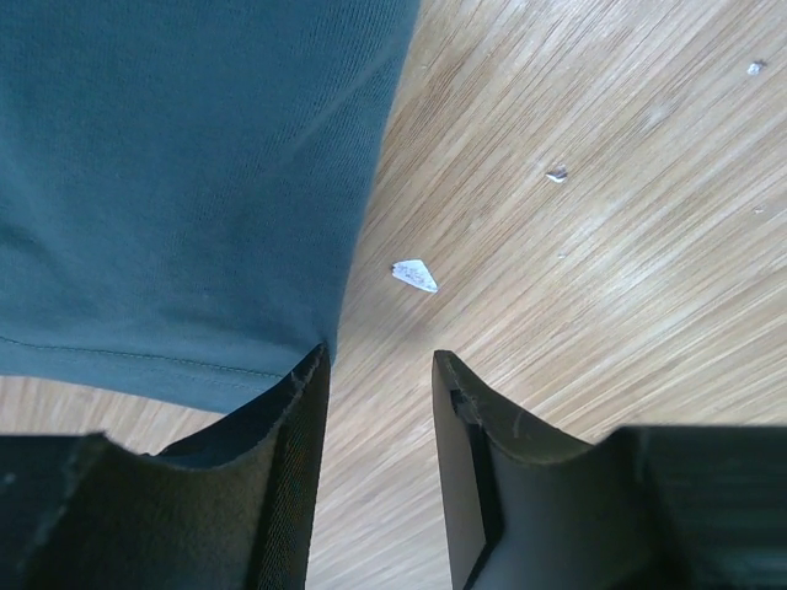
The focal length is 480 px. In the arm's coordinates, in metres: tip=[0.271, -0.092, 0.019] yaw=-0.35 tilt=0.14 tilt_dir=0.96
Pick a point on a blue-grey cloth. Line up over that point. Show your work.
Blue-grey cloth: pixel (189, 144)
Going straight down, the gripper lands at: (382, 331)
Gap right in the picture ≈ -0.042 m
Gap up in the picture ≈ 0.067 m
Picture right, in the arm's axes = (cos(yaw), sin(yaw)) = (cos(-0.35), sin(-0.35)) = (0.939, -0.343)
Picture up, in the arm's axes = (-sin(yaw), cos(yaw)) = (0.343, 0.939)
Move = gap right × picture right + gap up × picture up = -0.042 × (0.939, -0.343) + 0.067 × (0.343, 0.939) = (-0.016, 0.077) m
Target = tip + move = (0.271, -0.092) + (-0.016, 0.077) = (0.255, -0.015) m
Distance to move = √((-0.016)² + 0.077²) = 0.079 m
Lined up before moving (within 0.02 m)? 0.079 ≥ 0.02, so no
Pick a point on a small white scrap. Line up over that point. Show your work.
Small white scrap: pixel (411, 271)
Going straight down, the gripper lands at: (382, 331)
Gap right in the picture ≈ 0.009 m
Gap up in the picture ≈ 0.026 m
Picture right, in the arm's axes = (cos(yaw), sin(yaw)) = (cos(-0.35), sin(-0.35)) = (0.939, -0.343)
Picture up, in the arm's axes = (-sin(yaw), cos(yaw)) = (0.343, 0.939)
Move = gap right × picture right + gap up × picture up = 0.009 × (0.939, -0.343) + 0.026 × (0.343, 0.939) = (0.017, 0.021) m
Target = tip + move = (0.271, -0.092) + (0.017, 0.021) = (0.288, -0.071) m
Distance to move = √(0.017² + 0.021²) = 0.027 m
Lined up before moving (within 0.02 m)? 0.027 ≥ 0.02, so no
